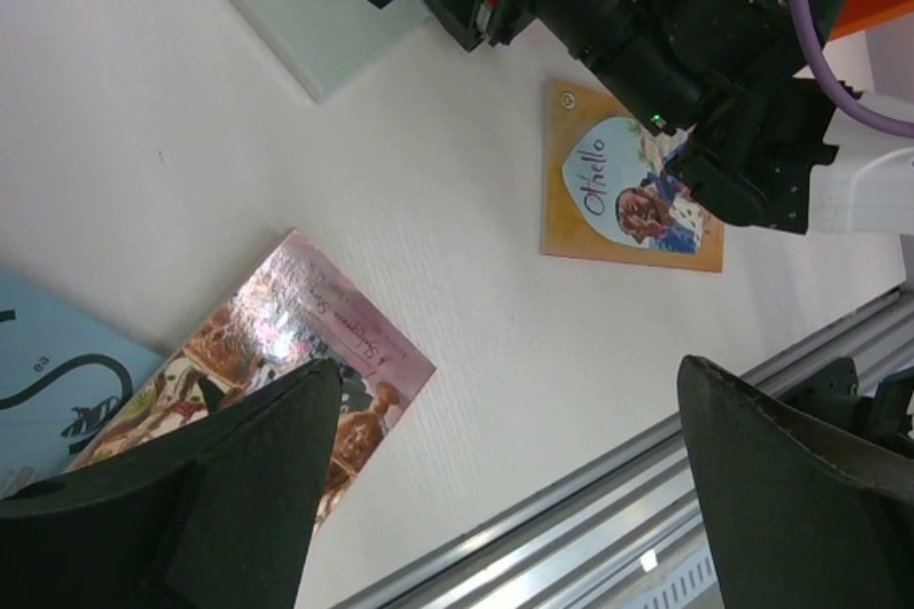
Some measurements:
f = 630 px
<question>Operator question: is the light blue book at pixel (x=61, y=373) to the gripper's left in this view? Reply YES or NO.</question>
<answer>YES</answer>
